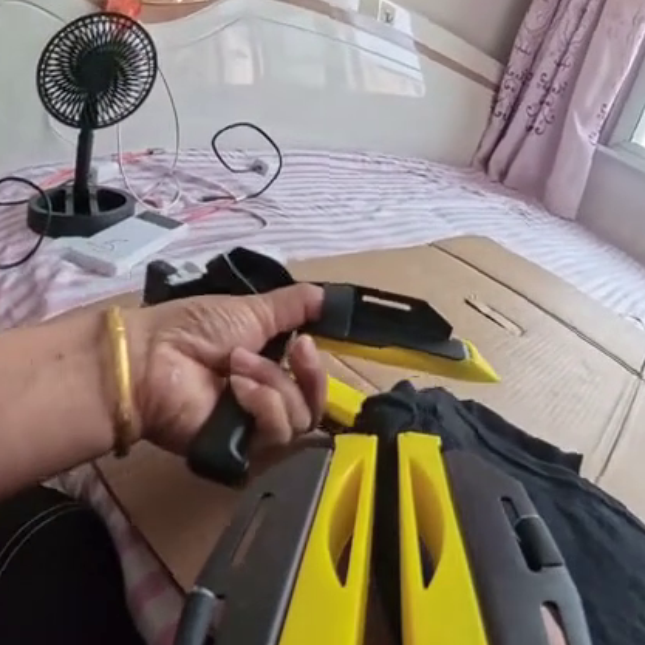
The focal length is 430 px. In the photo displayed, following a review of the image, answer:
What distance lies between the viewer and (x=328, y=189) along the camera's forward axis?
4.898ft

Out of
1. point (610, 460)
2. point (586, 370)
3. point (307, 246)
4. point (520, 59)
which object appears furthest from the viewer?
point (520, 59)

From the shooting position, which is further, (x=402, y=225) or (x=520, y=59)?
(x=520, y=59)

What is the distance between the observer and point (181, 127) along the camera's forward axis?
1363mm

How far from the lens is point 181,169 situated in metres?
1.272

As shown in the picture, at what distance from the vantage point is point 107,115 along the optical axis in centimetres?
89.5

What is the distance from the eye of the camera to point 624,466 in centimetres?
54.6

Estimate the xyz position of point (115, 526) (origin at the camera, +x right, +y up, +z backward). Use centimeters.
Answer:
(-20.5, -18.1, -35.9)

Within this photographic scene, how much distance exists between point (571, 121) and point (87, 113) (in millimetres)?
2563

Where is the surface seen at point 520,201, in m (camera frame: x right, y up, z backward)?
(1.104, 0.740, -2.340)

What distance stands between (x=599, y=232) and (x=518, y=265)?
1722 millimetres

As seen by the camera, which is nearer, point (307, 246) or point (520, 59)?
point (307, 246)

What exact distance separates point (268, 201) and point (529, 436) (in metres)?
0.952

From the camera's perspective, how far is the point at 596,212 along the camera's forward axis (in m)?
2.456

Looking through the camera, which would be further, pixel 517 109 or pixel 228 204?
pixel 517 109

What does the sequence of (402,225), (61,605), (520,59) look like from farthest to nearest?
(520,59)
(402,225)
(61,605)

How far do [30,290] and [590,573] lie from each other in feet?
3.016

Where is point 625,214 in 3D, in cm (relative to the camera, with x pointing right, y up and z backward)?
(186.1, 79.5, -234.2)

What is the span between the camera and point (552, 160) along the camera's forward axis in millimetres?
2470

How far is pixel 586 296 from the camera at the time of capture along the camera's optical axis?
1224 millimetres

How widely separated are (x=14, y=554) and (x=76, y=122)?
89.8 cm

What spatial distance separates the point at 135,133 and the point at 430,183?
4.278 feet

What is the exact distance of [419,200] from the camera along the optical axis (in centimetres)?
170.3
